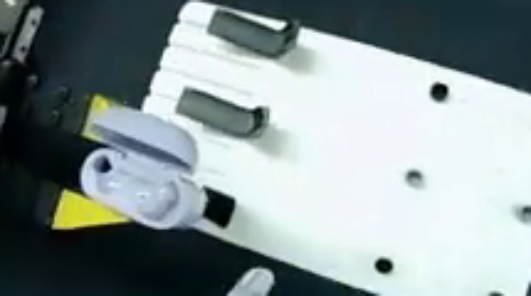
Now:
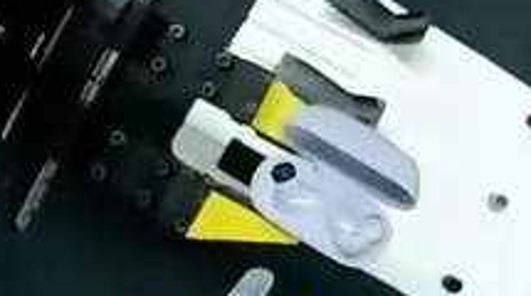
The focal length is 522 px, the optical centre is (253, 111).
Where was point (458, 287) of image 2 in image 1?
[389, 266]
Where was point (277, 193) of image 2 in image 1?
[100, 180]
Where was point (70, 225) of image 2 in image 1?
[49, 269]
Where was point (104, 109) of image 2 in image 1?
out of view
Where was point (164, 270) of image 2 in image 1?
[126, 294]
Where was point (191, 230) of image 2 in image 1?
[54, 220]
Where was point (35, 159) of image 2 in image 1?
out of view
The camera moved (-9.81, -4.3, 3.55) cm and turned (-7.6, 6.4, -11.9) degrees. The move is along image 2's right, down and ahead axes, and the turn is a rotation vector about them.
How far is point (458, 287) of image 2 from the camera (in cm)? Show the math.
Same point in image 1: (389, 266)
Lens distortion: too large to triangulate
Depth ≈ 30.0 cm
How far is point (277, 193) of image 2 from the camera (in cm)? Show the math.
Same point in image 1: (100, 180)
Lens distortion: small
Corrected for the turn = (100, 180) rotated by (7.6, -6.4, 11.9) degrees = (31, 72)
Parallax in x = 31 - 277 = -246 px
Pixels from centre = 31 - 253 = -222 px
Depth = (focal length × move right - pixels from centre × move ahead) / parallax = (522 × (-9.81) - (-222) × 3.55) / (-246) = (-5120.82 - (-788.1)) / (-246) = -4332.72 / (-246) = 17.6 cm
